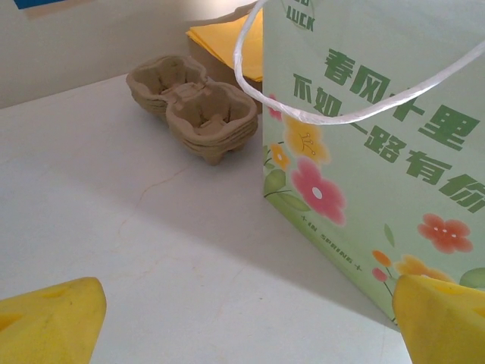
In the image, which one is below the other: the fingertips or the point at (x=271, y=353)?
the point at (x=271, y=353)
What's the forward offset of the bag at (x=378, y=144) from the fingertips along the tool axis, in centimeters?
10
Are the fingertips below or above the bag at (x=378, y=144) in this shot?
below
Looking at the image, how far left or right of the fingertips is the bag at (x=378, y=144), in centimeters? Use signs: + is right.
8
